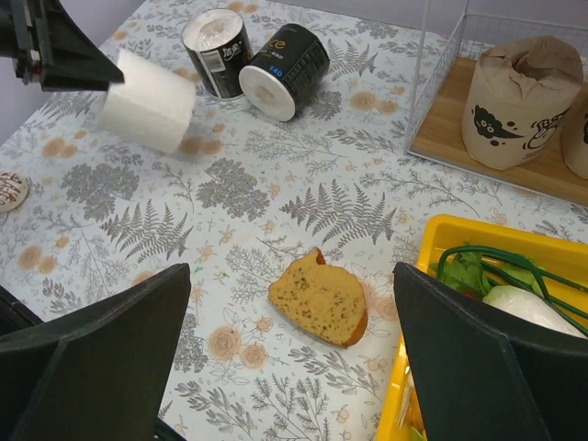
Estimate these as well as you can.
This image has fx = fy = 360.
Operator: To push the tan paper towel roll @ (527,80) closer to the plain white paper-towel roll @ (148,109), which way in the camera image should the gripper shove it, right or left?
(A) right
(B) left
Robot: (B) left
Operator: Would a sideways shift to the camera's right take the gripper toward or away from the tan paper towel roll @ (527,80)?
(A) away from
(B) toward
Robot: (B) toward
